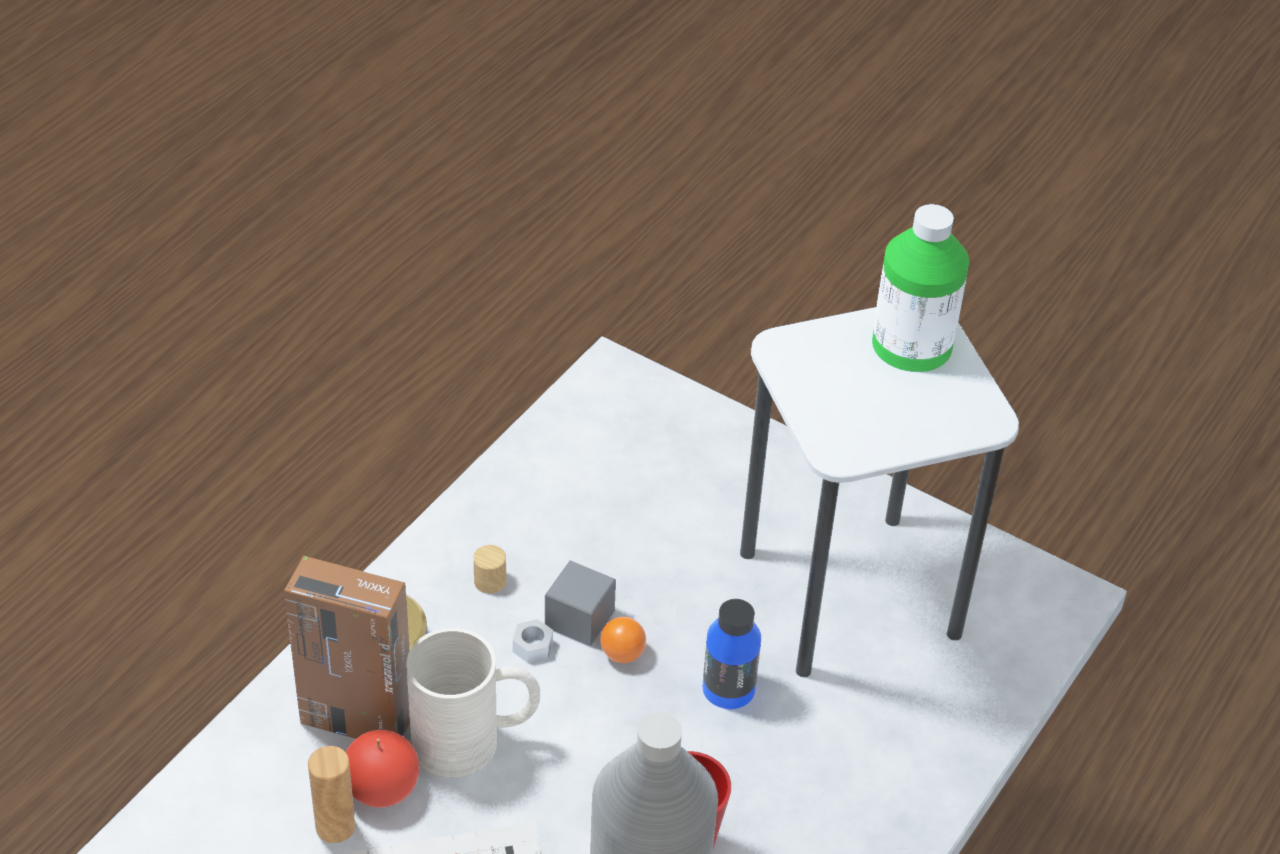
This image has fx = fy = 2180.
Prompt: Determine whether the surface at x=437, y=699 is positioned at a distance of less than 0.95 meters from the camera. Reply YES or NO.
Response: NO

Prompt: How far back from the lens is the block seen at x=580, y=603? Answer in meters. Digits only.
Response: 1.88

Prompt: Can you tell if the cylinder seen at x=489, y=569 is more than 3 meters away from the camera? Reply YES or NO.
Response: NO

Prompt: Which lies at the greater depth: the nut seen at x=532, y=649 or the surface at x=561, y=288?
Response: surface at x=561, y=288

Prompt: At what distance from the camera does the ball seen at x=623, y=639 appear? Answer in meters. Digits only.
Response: 1.87

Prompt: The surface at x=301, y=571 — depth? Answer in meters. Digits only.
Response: 1.73

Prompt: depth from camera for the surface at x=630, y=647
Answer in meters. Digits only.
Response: 1.87

